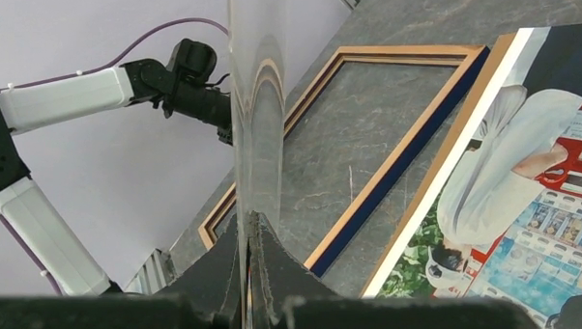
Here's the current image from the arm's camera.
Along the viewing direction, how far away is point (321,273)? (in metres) 0.492
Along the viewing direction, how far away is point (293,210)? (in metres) 0.616
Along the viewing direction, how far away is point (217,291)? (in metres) 0.077
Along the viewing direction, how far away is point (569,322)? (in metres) 0.269
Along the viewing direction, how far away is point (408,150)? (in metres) 0.501
